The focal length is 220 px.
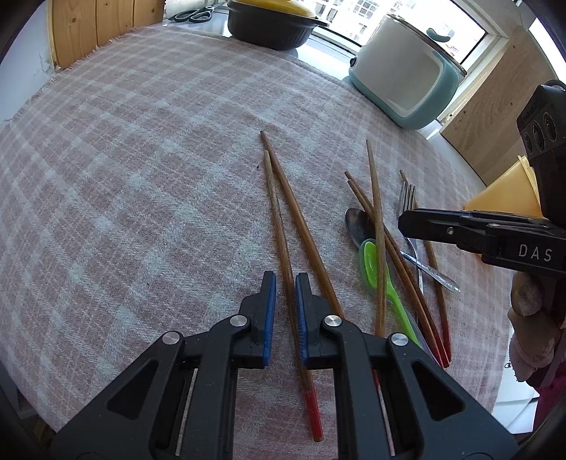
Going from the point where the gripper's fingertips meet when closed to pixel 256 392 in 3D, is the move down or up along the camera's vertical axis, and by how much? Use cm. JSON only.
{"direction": "down", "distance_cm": 6.6}

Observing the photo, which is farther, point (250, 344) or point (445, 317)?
point (445, 317)

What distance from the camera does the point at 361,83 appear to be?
0.28 m

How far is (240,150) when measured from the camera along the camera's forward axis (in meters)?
0.17

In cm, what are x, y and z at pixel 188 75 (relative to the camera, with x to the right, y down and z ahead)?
(-11.0, -17.0, 19.1)

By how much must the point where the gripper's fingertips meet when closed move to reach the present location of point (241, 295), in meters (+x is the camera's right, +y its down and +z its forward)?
(-0.025, 0.008, -0.007)

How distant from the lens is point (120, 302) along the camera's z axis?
9.7 cm

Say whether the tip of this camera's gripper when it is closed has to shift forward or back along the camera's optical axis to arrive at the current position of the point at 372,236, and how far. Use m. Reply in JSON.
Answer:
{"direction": "forward", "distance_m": 0.031}

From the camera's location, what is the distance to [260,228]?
0.15 m

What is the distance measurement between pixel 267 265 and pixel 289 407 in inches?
3.80

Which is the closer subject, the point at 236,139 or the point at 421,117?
the point at 236,139

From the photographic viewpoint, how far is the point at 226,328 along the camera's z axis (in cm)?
7.3

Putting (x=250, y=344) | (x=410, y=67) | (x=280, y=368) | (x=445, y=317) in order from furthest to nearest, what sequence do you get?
(x=410, y=67) > (x=445, y=317) > (x=280, y=368) > (x=250, y=344)

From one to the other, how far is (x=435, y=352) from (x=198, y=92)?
0.34 metres

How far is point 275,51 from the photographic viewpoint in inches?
10.75

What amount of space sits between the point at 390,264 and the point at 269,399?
0.14 m

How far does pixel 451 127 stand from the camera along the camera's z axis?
1.120 ft

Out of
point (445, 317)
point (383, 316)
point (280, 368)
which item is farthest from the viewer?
point (445, 317)

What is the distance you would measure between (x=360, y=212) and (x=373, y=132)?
140 millimetres

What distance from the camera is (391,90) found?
0.25 metres

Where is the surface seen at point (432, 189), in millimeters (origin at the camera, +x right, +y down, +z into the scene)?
(197, -46, 239)

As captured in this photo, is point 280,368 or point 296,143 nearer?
point 280,368

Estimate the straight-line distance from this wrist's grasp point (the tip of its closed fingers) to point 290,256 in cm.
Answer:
1.9

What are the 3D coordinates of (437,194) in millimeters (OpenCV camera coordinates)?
(207, -39, 240)

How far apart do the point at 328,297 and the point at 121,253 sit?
137mm

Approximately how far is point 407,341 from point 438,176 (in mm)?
297

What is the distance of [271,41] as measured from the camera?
262 mm
